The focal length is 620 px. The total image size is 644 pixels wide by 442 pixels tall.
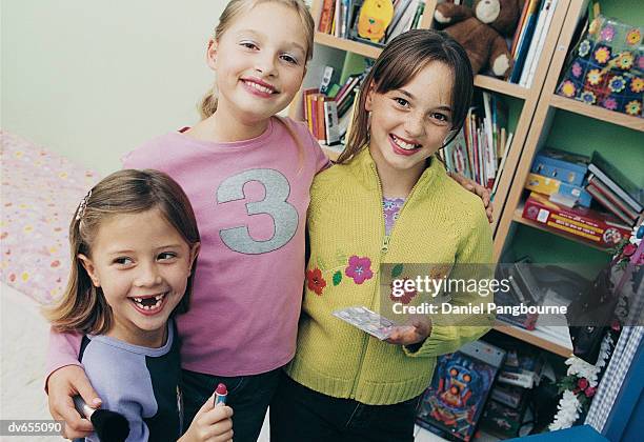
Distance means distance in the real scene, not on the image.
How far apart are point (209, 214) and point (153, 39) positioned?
6.63 feet

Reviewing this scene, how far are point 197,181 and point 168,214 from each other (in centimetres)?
13

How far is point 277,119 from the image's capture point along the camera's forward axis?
4.19 feet

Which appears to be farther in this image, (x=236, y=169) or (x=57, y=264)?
(x=57, y=264)

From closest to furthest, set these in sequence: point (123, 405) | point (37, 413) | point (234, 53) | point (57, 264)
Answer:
point (123, 405)
point (234, 53)
point (37, 413)
point (57, 264)

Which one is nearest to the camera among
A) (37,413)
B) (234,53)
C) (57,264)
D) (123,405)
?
(123,405)

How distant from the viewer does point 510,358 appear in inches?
84.7

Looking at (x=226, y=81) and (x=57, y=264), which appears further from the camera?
(x=57, y=264)

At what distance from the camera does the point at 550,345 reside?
194 cm

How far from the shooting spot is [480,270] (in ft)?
4.22

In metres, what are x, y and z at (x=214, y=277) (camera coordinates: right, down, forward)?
(-0.19, 0.10, 1.11)

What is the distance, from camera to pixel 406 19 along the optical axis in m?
2.03

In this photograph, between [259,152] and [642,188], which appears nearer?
[259,152]

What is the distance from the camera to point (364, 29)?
207 centimetres

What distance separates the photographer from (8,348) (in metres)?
2.14

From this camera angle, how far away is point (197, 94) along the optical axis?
2846mm

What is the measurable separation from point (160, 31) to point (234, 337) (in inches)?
81.9

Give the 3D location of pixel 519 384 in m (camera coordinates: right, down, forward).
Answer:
(0.66, 0.55, 2.10)

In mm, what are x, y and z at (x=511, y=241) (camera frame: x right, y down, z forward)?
(687, 74, 2256)

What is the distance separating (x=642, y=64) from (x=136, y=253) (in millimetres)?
1479

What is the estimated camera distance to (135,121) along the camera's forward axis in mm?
3027

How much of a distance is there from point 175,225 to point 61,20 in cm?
250

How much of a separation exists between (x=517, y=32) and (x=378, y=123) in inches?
34.5
